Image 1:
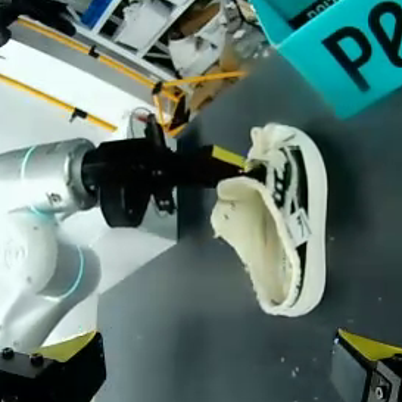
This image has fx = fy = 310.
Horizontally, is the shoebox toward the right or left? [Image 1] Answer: Right.
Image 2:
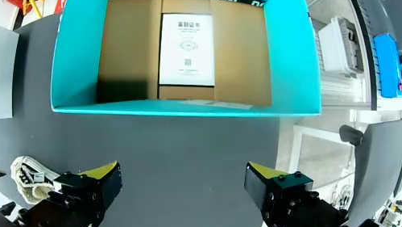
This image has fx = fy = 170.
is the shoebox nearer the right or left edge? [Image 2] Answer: Left.
